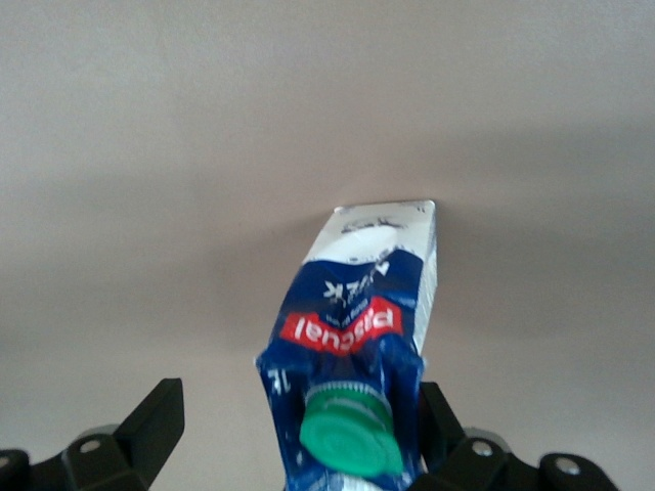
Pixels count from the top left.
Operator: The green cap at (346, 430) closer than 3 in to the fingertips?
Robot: Yes.
